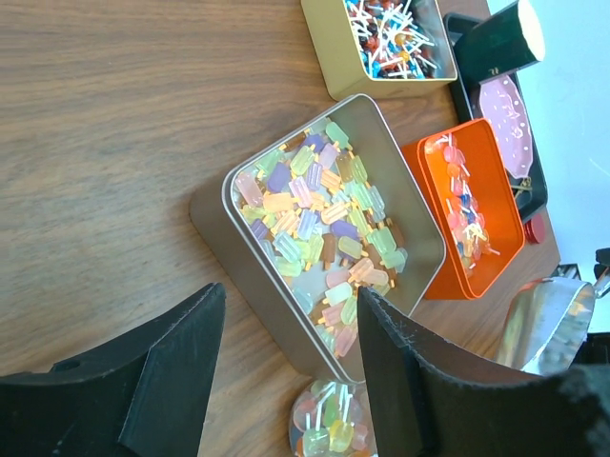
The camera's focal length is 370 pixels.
distance from camera to the spot at (314, 257)? Answer in a sentence. Judging by eye, the spot at (314, 257) is 328 mm from the camera.
distance from camera to the spot at (413, 367)? Answer in a sentence. From where the picture was taken, the spot at (413, 367) is about 74 mm away.
If I'm looking through this camera, how far away is the spot at (569, 169)? Answer in a sentence. The image puts the spot at (569, 169) at a depth of 750 mm.
What distance is the spot at (134, 298) from the camera at? Answer in a sentence. Looking through the camera, the spot at (134, 298) is about 239 mm away.
